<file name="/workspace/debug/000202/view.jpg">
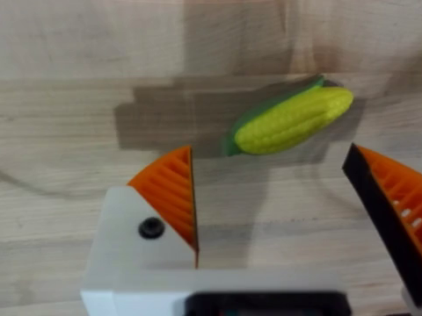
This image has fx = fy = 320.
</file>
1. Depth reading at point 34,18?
about 17.1 cm
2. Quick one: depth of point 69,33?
about 17.6 cm
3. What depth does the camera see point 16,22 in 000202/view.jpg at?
about 17.0 cm
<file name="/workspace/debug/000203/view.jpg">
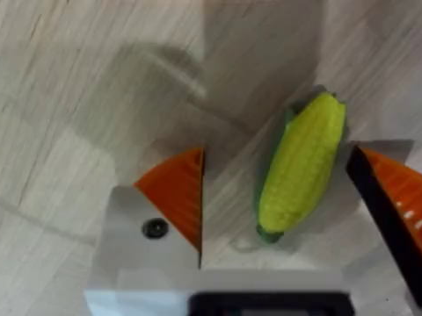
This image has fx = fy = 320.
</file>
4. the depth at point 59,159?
about 17.6 cm
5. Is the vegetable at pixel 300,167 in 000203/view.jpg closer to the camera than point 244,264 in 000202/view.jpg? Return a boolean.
true
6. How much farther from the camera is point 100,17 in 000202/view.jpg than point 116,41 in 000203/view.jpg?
2.4 cm
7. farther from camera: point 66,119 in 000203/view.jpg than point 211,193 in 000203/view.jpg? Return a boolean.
false
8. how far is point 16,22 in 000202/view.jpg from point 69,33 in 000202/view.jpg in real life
about 2.8 cm
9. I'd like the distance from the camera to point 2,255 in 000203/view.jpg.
about 20.2 cm
